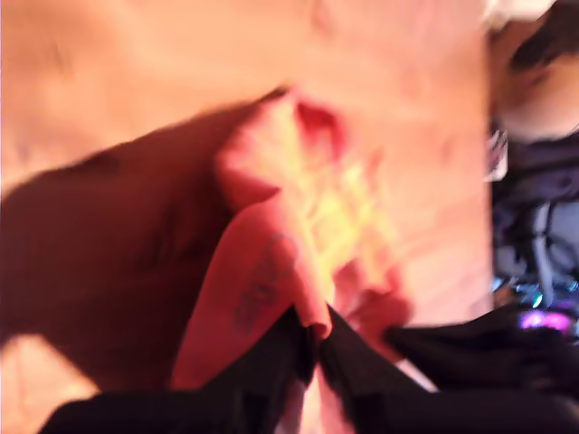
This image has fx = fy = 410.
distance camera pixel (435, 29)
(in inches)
17.8

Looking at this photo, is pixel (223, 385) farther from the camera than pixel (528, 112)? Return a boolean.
false

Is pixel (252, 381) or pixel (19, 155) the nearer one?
pixel (252, 381)

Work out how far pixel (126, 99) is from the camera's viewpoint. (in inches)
7.4

